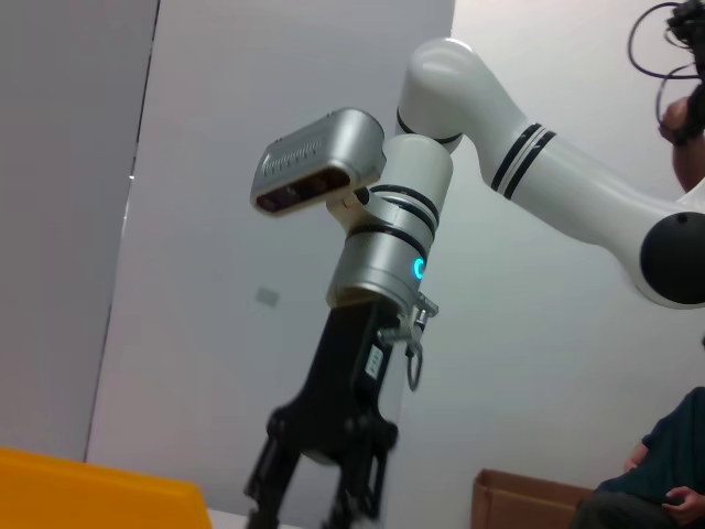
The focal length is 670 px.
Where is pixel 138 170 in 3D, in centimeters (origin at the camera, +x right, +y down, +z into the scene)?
(-27.2, -12.9, 88.8)

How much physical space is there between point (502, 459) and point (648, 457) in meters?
0.660

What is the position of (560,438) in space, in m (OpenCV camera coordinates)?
(0.871, 0.690, 2.738)

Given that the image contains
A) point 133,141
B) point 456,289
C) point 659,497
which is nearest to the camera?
point 133,141

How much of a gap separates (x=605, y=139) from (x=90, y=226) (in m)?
2.262

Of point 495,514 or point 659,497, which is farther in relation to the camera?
point 495,514

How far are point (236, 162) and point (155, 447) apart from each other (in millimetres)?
390

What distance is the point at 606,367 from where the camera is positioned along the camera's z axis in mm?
2749

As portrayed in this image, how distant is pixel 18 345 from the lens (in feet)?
2.280

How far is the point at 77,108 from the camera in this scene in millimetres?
749

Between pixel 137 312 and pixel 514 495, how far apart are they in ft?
6.194

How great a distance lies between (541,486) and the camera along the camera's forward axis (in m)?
2.647

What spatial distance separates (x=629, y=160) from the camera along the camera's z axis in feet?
8.563

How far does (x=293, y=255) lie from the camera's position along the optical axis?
2.978 feet

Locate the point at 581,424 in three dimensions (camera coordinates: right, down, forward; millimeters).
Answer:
(958, 638, 2744)

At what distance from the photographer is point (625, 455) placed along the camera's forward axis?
9.024ft

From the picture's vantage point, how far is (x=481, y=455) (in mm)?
2713

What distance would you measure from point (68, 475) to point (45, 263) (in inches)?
11.70

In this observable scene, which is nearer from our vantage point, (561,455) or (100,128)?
(100,128)

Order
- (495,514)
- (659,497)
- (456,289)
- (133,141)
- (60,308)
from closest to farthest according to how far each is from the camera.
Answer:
1. (60,308)
2. (133,141)
3. (659,497)
4. (495,514)
5. (456,289)

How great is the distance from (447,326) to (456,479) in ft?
2.009

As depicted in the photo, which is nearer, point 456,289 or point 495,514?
point 495,514

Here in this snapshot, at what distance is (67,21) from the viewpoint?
2.328ft
